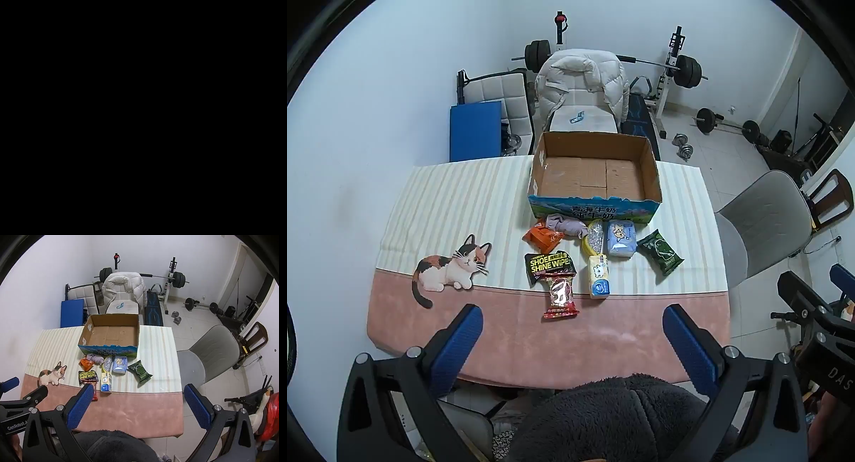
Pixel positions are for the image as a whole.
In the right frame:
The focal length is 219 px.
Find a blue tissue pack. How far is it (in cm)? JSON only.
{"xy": [621, 237], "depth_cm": 55.2}
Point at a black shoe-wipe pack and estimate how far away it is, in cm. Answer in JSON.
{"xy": [550, 264], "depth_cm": 53.0}
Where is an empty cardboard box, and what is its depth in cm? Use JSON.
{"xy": [593, 174], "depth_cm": 66.4}
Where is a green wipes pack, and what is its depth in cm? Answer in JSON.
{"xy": [660, 256], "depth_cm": 51.9}
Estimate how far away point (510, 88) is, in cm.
92.8
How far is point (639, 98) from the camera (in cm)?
169.7
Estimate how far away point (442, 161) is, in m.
0.924
